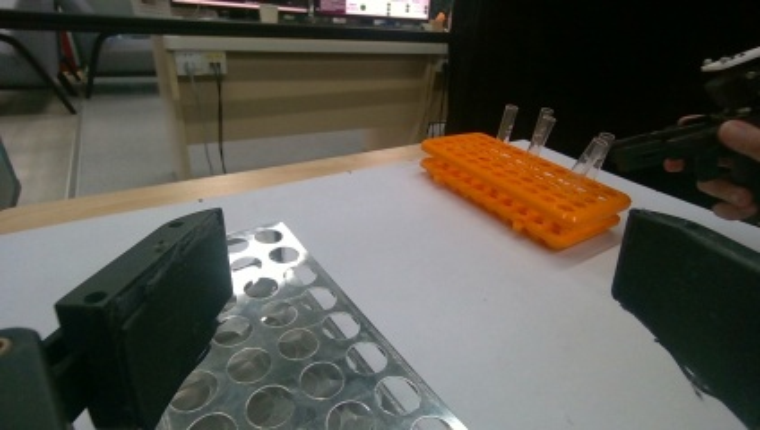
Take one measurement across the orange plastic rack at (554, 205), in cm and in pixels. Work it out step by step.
Physical size: about 24.3 cm
Opposite edges: (423, 147), (605, 228)
Apparent size = sqrt((605 - 423)^2 + (228 - 147)^2) = 199 px
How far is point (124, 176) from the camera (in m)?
1.95
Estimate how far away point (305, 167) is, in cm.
59.5
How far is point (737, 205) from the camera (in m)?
0.38
